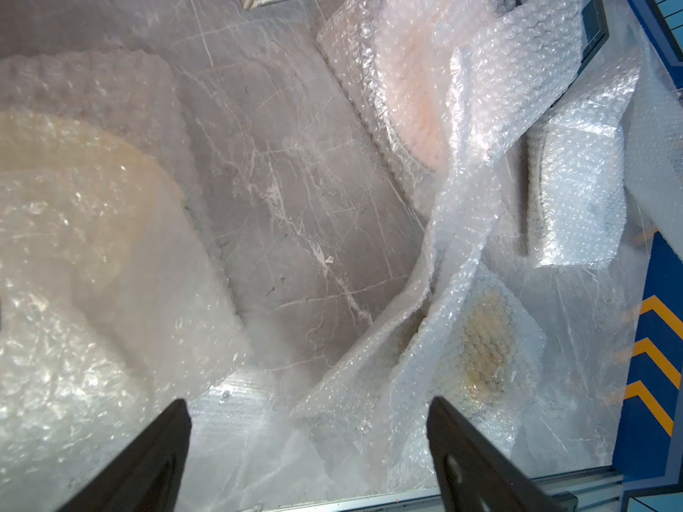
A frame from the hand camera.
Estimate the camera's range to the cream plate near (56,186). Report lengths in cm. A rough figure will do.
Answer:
It's about 11 cm away.
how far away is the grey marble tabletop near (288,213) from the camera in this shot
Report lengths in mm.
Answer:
Estimated at 219 mm.
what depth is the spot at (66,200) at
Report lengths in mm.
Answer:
Roughly 108 mm from the viewpoint.
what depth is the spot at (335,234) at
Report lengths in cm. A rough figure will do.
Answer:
The camera is 24 cm from the spot at (335,234).
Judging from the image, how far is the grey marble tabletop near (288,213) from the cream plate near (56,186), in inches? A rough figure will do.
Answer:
I get 5 in.
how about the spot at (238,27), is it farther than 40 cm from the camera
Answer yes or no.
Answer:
No.
